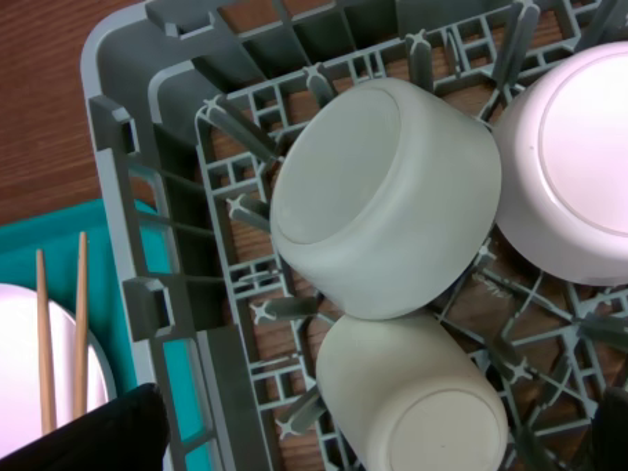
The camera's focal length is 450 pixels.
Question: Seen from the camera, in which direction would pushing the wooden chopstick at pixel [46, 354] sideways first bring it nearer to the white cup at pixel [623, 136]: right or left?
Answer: right

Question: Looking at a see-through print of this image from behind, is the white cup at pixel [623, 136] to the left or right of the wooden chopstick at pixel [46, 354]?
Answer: left

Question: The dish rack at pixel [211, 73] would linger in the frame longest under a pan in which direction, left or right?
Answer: left

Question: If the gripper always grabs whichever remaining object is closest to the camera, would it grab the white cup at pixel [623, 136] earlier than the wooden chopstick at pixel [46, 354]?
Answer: yes

